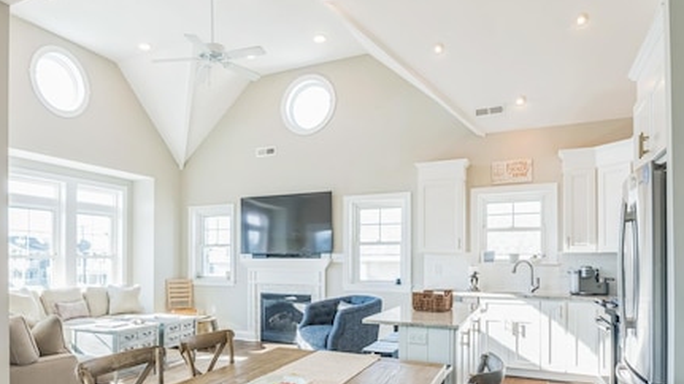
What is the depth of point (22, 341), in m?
3.040
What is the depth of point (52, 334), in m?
3.369
